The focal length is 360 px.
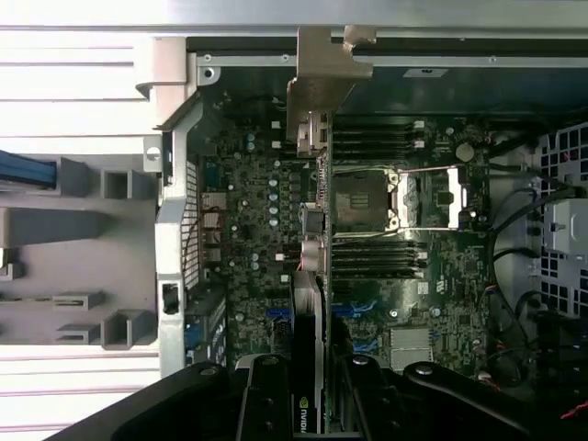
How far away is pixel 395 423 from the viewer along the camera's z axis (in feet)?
0.246

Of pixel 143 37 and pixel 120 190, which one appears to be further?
pixel 143 37

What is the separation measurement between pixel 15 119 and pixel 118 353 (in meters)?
0.283

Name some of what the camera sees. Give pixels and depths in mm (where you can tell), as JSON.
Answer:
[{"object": "motherboard", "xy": [248, 201], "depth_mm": 381}, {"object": "gpu", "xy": [311, 239]}, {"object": "CPU socket", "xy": [355, 197], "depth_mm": 383}]

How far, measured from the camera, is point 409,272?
383 millimetres

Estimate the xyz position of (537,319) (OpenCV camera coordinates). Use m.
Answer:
(0.239, 0.093, 0.350)

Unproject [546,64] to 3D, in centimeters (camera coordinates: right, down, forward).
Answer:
(16.9, -10.7, 23.9)

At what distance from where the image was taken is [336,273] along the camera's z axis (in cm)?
38.4

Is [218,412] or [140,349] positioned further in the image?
[140,349]

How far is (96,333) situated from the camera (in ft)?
1.259

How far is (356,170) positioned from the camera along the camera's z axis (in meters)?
0.382

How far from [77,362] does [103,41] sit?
357 millimetres

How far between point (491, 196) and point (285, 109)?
24.6 cm

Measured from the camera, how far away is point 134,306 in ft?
1.296

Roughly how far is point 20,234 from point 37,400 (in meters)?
0.245

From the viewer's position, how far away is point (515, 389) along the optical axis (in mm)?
386

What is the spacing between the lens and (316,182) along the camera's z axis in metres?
0.381

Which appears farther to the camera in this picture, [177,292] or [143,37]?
[143,37]
